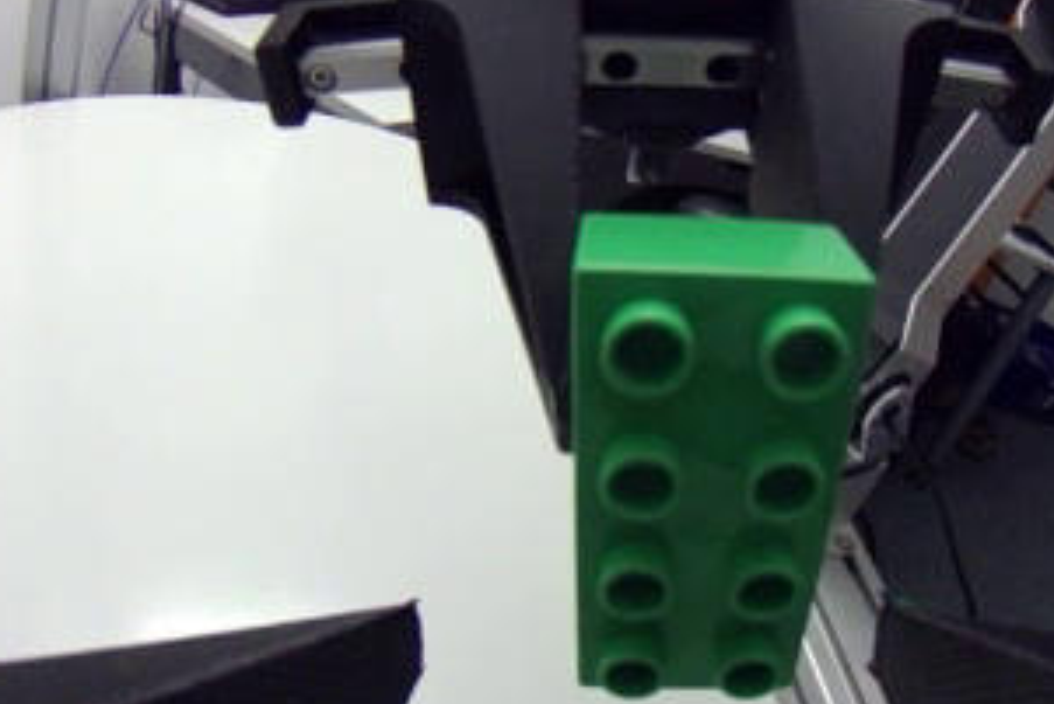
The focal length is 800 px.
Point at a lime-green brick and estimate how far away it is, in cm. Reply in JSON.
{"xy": [723, 302], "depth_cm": 7.7}
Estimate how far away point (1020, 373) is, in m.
2.595
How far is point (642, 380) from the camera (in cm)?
7.9
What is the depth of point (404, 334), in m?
0.550
